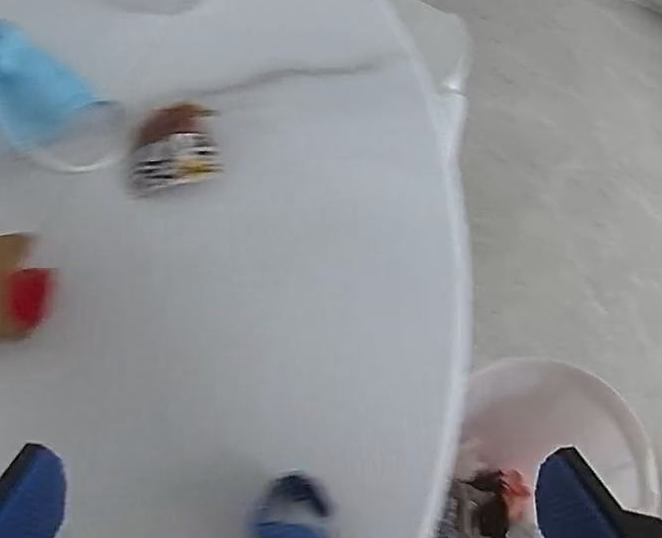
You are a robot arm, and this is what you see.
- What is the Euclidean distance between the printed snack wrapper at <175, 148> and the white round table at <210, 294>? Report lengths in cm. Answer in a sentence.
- The vector from the printed snack wrapper at <175, 148> to the white round table at <210, 294> has a length of 8.9 cm.
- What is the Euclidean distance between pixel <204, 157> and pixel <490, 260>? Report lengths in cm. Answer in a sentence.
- The vector from pixel <204, 157> to pixel <490, 260> has a length of 98.9 cm.
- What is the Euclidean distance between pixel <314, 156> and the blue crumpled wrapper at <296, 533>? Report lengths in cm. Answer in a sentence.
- The vector from pixel <314, 156> to the blue crumpled wrapper at <296, 533> has a length of 22.4 cm.
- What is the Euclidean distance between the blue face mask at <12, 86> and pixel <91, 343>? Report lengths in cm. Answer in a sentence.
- The vector from the blue face mask at <12, 86> to pixel <91, 343> has a length of 18.3 cm.
